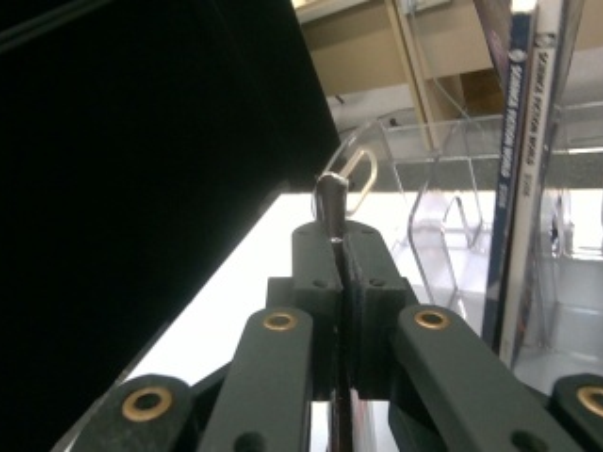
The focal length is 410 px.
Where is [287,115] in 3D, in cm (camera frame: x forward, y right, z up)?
(154.7, -5.3, 41.6)

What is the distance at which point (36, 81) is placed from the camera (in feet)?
3.478

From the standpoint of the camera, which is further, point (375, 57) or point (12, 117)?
point (375, 57)

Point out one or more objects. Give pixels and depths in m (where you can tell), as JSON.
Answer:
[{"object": "clear plastic rack", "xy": [451, 189]}, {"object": "dark book", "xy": [334, 202], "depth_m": 0.116}, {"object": "books", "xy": [528, 142], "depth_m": 0.164}]

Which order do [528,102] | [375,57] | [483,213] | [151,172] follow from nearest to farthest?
[528,102] → [483,213] → [151,172] → [375,57]

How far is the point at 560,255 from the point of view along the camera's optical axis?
14.30 inches

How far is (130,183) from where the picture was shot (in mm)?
1297

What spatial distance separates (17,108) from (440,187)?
112.2 centimetres

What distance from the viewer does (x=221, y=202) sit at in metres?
1.594

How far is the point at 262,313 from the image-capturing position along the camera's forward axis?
0.237ft

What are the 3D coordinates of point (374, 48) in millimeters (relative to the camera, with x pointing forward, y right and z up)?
(1641, 290, 713)

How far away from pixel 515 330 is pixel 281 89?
1.372m

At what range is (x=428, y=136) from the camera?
392 mm

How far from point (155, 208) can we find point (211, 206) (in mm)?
240

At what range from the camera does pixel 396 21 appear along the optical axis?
4.987 ft

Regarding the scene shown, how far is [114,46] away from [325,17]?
2.786 feet

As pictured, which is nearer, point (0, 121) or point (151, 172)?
point (0, 121)

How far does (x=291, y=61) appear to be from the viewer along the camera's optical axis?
1.408 meters
